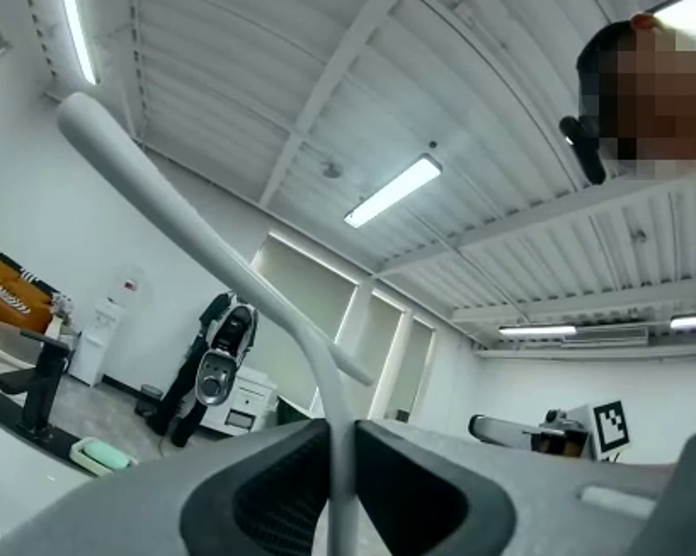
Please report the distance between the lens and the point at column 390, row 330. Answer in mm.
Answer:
4289mm, roughly.
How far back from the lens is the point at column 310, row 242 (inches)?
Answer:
Depth: 149.7in.
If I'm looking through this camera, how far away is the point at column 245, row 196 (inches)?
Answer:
I'd estimate 122.1in.
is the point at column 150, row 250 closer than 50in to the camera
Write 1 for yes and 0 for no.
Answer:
0
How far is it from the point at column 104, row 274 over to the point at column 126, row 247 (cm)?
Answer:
About 41.2cm, straight-line.
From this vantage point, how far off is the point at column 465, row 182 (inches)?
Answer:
Roughly 82.2in from the viewpoint.
